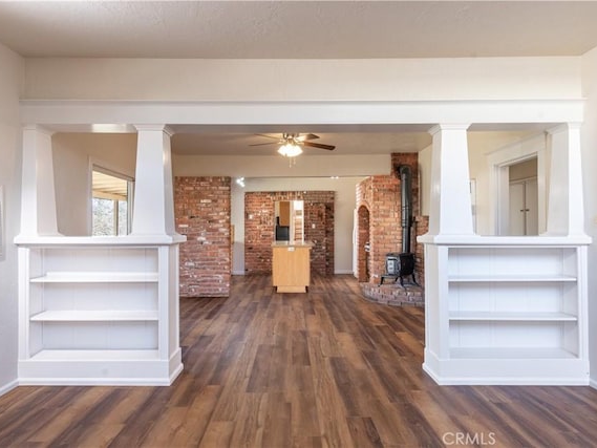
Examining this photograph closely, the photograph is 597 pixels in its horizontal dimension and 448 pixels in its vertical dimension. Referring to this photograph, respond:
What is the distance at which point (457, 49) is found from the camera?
108 inches

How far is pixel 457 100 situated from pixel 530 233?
3.47 meters

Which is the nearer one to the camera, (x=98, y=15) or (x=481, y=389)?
(x=98, y=15)

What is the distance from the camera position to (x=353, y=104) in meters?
2.86

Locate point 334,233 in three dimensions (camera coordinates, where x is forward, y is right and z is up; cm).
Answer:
(968, 101, -27)

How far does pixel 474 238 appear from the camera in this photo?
285 centimetres

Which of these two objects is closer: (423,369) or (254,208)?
(423,369)

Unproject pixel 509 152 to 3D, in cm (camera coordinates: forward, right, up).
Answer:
(413, 253, 86)

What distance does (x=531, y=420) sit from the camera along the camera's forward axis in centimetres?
232

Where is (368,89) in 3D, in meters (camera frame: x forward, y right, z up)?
(2.87, 0.59, 1.14)

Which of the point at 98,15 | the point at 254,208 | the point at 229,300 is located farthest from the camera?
the point at 254,208

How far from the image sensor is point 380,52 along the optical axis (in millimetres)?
2760

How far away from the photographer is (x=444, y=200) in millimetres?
2885

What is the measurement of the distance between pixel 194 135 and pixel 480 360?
177 inches

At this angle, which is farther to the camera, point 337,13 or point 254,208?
point 254,208

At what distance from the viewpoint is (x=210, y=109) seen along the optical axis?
9.27 ft

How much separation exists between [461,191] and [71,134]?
3791 millimetres

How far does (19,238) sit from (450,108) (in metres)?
3.73

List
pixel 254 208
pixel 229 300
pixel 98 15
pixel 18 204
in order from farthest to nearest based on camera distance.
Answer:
pixel 254 208 > pixel 229 300 > pixel 18 204 > pixel 98 15

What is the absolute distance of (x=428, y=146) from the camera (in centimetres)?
609

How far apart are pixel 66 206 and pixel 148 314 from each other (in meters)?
1.51

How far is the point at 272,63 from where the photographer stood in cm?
285

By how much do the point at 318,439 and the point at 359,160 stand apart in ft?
17.3
